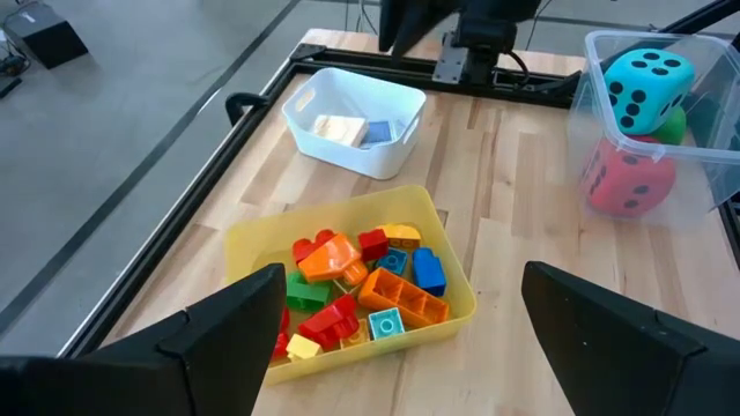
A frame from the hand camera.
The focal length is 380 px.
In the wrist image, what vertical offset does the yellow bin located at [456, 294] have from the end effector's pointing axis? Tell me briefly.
Roughly 17.7 cm down.

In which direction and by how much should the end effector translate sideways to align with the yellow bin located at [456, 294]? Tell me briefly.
About 8.3 cm to the right.

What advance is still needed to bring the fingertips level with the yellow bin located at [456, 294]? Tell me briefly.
27.0 cm more.

